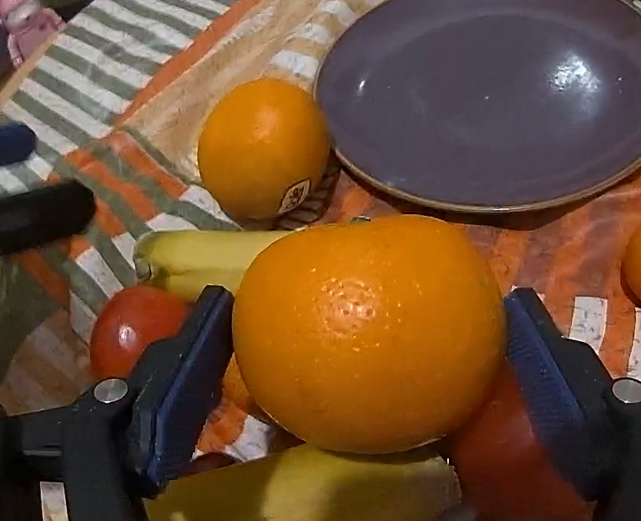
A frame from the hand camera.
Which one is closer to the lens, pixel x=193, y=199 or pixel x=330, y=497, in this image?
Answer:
Pixel x=330, y=497
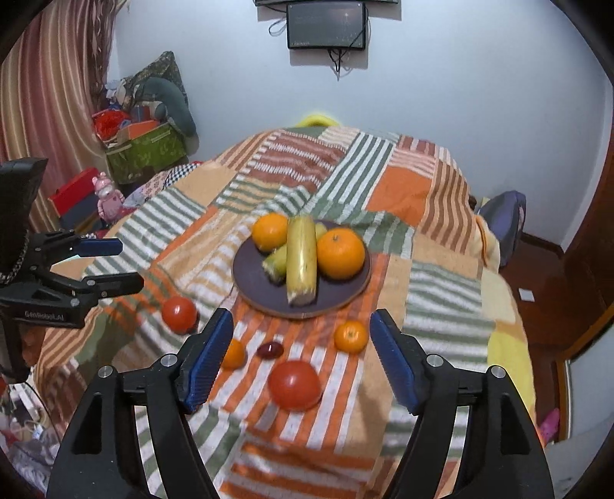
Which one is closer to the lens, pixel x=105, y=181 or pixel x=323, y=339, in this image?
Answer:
Pixel x=323, y=339
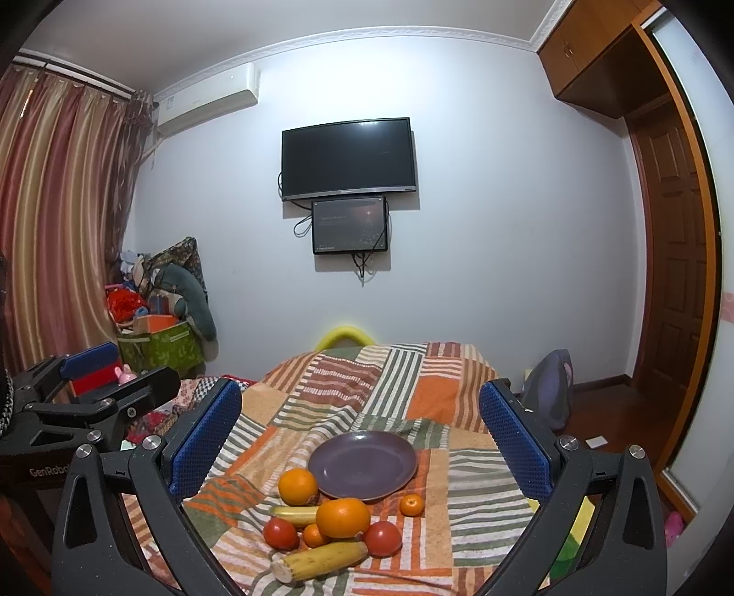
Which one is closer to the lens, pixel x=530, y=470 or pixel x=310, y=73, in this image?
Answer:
Pixel x=530, y=470
